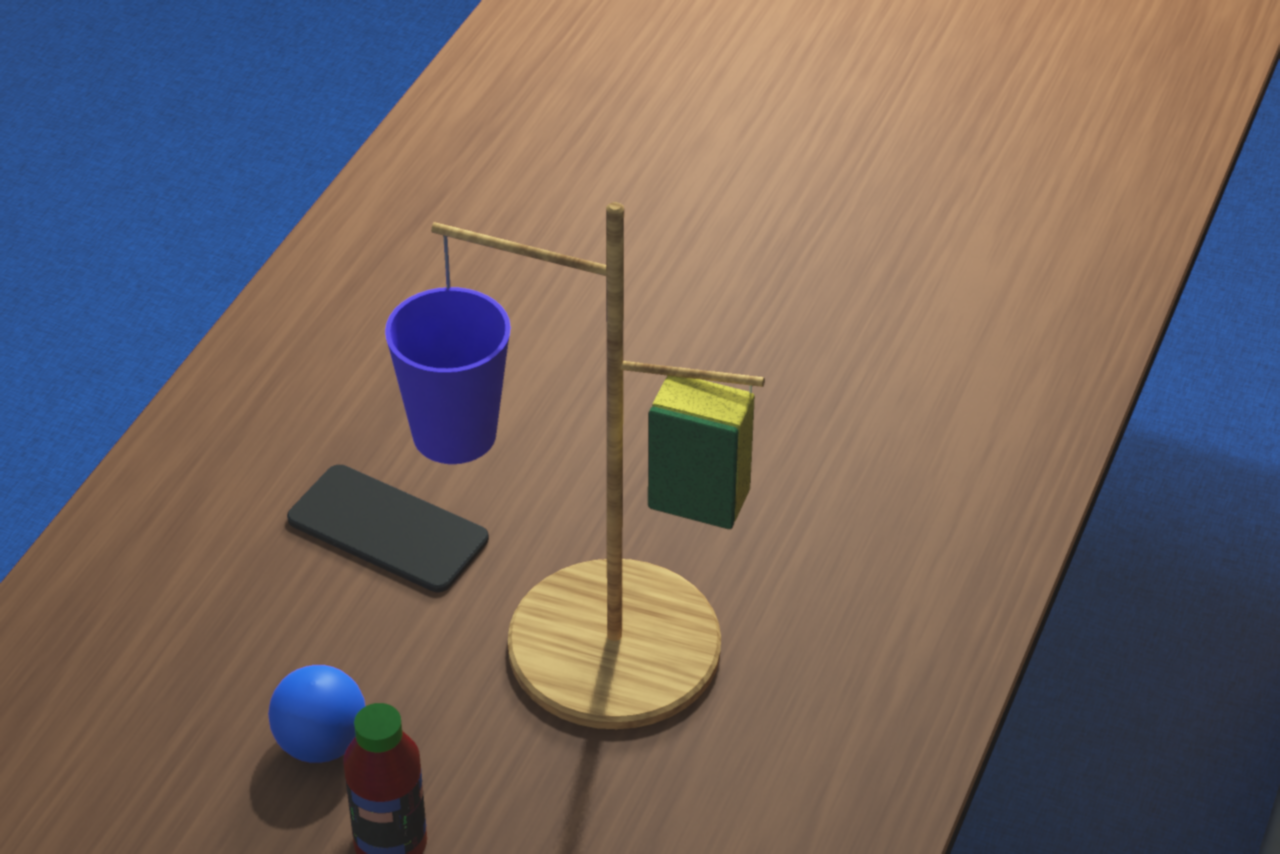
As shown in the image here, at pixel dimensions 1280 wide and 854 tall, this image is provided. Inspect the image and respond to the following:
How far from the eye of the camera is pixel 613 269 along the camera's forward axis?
1.51 m

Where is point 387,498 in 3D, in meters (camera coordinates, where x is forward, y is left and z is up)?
(1.870, 0.192, -0.054)

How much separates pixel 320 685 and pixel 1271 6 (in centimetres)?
121.6

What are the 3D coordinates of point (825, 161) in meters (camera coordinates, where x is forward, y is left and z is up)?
(2.178, -0.165, 0.235)

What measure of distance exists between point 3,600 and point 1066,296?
2.929 feet

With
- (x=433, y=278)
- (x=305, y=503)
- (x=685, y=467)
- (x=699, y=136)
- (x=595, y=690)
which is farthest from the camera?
(x=699, y=136)

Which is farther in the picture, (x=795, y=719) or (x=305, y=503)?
(x=305, y=503)

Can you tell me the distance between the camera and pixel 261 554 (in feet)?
6.04

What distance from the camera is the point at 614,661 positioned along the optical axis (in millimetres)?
1751

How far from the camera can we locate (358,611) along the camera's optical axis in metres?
1.80

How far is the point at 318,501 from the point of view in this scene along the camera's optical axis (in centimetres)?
186.8

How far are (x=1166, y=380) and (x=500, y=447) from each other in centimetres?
164.9

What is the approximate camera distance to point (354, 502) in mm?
1867

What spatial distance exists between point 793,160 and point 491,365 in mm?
707

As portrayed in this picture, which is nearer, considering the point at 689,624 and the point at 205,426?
the point at 689,624

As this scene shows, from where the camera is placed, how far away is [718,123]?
221.6 cm

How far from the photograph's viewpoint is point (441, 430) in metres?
1.57
